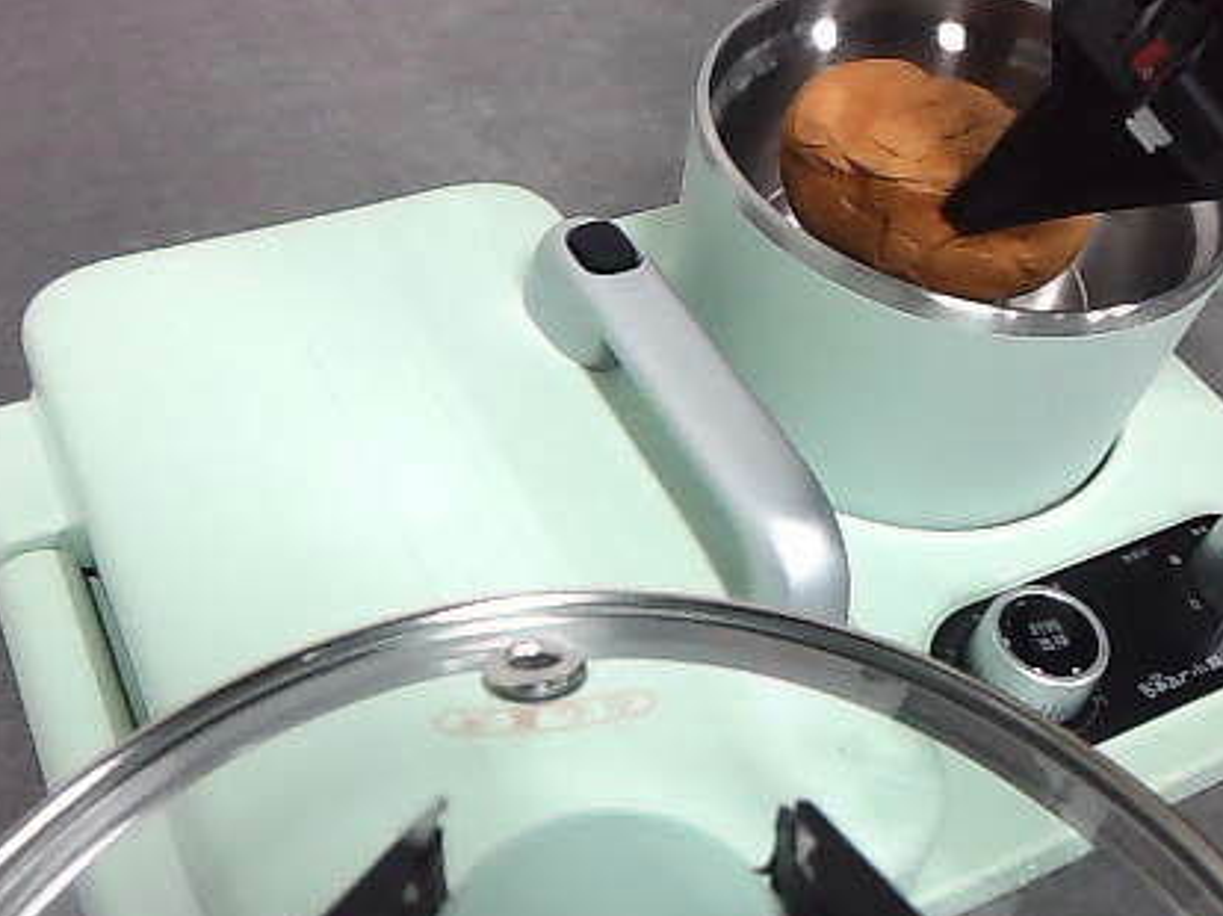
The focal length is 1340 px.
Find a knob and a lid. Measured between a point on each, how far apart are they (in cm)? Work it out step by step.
Knob: at (1041, 645), depth: about 35.5 cm
Lid: at (503, 713), depth: about 18.4 cm
Gap across the image: about 12.8 cm
Depth gap = 35.5 - 18.4 = 17.1 cm
Distance = sqrt(gap across the image^2 + depth gap^2) = sqrt(12.8^2 + 17.1^2) = 21.4 cm
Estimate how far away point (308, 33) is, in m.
0.630
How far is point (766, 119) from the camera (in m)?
0.419
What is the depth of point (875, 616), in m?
0.376
